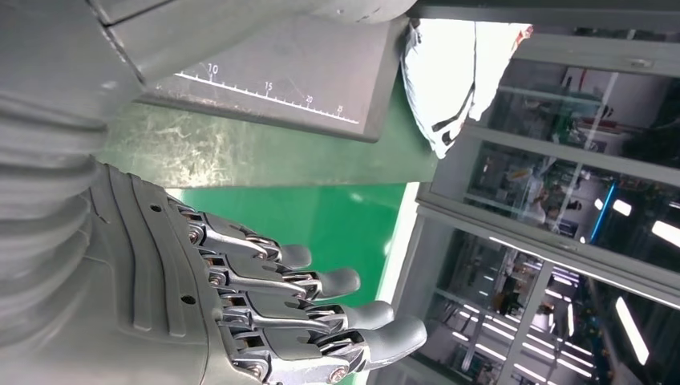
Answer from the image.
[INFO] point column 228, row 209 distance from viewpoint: 32.5 cm
